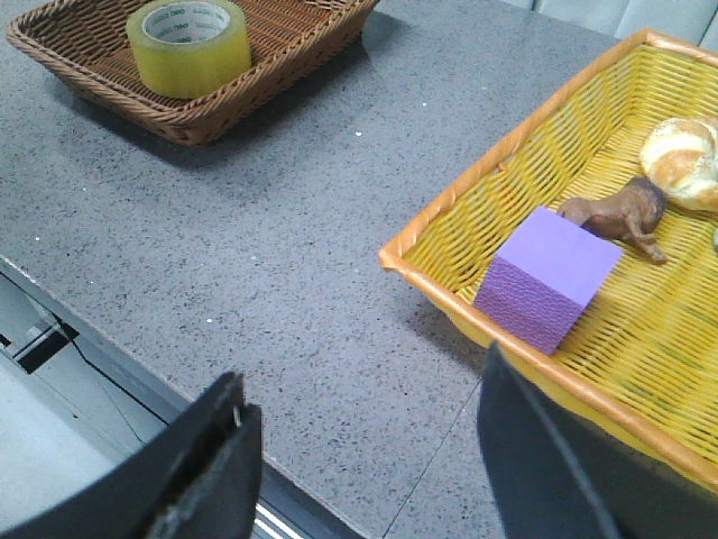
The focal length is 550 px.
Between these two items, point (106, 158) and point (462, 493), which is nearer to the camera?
point (462, 493)

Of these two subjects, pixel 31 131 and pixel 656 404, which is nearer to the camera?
pixel 656 404

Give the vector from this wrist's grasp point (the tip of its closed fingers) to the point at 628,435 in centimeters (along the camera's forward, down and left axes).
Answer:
(16.3, 5.8, -13.4)

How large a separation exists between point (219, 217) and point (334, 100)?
0.192 meters

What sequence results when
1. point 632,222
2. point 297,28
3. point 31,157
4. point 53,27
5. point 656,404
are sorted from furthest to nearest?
point 297,28 > point 53,27 > point 31,157 > point 632,222 > point 656,404

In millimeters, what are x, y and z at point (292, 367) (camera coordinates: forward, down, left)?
(366, 74, 42)

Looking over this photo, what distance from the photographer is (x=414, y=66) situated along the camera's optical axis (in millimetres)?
613

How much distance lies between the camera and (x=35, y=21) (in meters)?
0.525

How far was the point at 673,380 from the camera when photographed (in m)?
0.359

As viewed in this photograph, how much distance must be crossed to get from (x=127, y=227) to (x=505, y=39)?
1.567 ft

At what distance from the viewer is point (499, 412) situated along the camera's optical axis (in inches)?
3.89

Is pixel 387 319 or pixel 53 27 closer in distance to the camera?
pixel 387 319

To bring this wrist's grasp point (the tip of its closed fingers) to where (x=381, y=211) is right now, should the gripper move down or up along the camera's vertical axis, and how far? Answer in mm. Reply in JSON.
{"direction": "up", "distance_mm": 70}

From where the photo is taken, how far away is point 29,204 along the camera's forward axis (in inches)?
17.94

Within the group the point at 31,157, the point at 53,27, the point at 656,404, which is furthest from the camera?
the point at 53,27

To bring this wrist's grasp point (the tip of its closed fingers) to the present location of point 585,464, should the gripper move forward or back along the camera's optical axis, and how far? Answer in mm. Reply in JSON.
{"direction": "back", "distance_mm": 41}

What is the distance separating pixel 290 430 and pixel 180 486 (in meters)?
0.275

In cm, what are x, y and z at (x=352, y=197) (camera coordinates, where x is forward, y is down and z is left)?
(47.5, -5.1, 0.2)

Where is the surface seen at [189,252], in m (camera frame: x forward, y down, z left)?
(0.428, -0.003, 0.129)

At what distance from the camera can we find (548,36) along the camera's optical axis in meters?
0.665

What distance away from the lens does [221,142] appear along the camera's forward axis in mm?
516

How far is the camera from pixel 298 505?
1.093 ft

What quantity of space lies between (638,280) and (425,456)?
0.698 feet

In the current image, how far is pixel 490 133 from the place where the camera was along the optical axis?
53.9 centimetres

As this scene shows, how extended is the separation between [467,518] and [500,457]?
9.40 inches

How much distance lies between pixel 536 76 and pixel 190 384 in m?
0.483

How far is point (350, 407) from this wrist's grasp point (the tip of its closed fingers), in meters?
0.241
